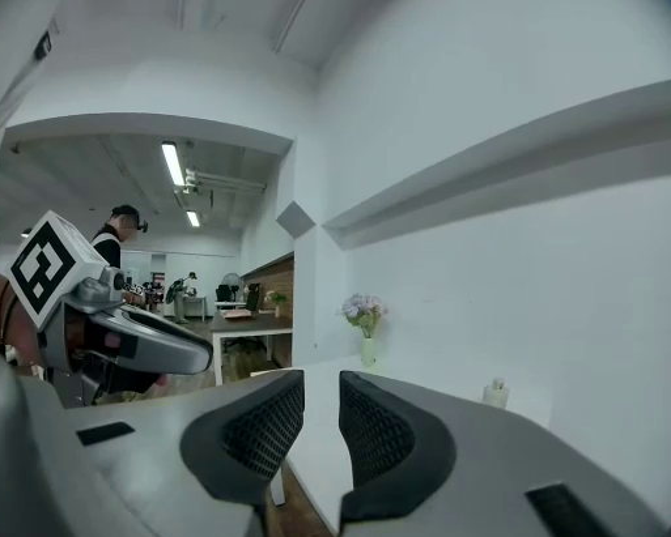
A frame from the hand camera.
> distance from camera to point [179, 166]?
It's 253.7 centimeters away.
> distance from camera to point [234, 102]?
It's 110.6 centimeters away.
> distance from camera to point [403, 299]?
It's 86.4 centimeters away.
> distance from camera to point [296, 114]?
It's 136.0 centimeters away.
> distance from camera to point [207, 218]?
It's 480.1 centimeters away.
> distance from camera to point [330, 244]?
It's 126.6 centimeters away.
